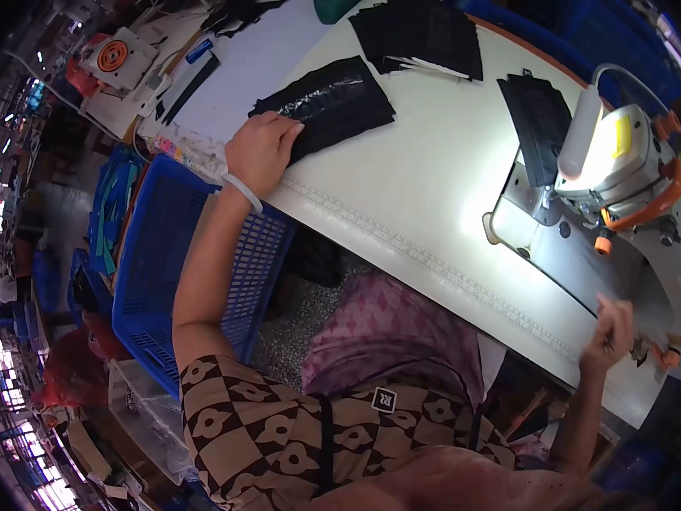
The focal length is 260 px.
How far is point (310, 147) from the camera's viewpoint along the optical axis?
34.4 cm

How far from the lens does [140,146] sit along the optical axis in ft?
2.052

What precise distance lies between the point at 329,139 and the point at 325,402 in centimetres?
32.9

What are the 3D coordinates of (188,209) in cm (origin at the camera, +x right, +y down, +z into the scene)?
(-57.6, -17.3, 86.1)

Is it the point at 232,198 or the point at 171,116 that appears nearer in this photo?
the point at 232,198

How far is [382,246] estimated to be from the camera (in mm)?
327

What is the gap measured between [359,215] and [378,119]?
0.451 feet

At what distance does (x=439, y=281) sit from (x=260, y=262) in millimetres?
511

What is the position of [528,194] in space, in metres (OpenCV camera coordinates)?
(0.262, -0.086, 0.288)

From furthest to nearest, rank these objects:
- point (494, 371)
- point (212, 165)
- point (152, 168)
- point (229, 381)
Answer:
point (152, 168) > point (494, 371) > point (212, 165) > point (229, 381)

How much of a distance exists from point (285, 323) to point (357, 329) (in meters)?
0.728

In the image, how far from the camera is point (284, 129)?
297 millimetres

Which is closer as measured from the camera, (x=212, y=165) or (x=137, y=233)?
(x=212, y=165)

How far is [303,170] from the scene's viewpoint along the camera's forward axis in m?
0.352

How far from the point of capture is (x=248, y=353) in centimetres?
80.6

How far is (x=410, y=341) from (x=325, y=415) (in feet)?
0.934

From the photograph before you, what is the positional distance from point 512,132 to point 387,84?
20.1 centimetres

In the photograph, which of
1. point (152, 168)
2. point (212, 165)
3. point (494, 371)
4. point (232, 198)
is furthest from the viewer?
point (152, 168)

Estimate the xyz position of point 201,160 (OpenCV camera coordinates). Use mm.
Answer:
(-268, -183, 431)

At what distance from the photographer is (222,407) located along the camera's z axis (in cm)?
18.7

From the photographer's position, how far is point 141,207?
0.639 meters

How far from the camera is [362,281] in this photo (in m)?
0.562
